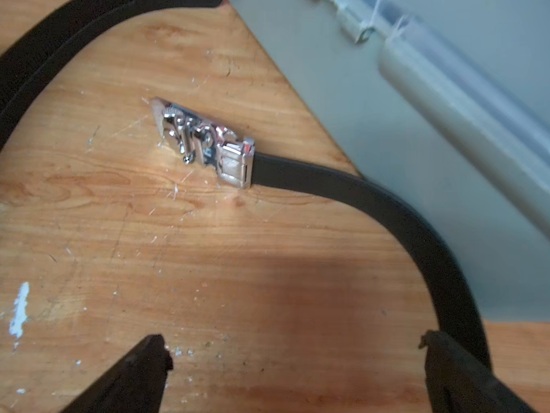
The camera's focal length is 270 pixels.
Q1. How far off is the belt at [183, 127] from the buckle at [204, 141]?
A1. 1.7 cm

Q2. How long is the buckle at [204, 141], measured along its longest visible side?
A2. 8.0 cm

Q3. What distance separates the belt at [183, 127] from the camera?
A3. 18.8 cm

